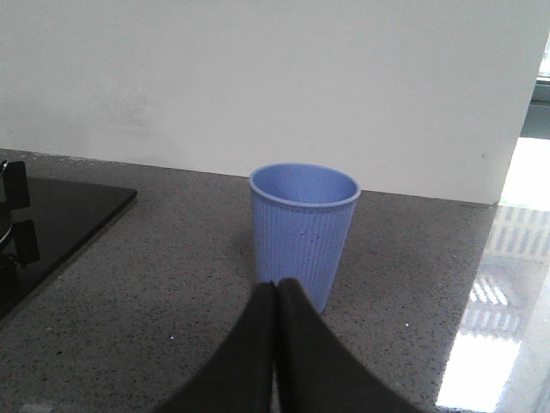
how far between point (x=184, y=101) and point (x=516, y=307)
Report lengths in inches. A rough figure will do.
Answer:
Straight line: 18 in.
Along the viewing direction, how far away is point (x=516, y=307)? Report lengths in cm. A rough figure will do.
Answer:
Its depth is about 37 cm.
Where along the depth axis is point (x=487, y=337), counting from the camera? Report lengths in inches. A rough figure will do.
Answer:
Close to 13 in.
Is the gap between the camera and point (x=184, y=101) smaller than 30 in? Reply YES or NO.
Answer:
YES
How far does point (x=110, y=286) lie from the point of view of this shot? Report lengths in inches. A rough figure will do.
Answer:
Around 14 in.
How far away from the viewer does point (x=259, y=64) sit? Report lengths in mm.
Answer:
Depth: 536 mm.
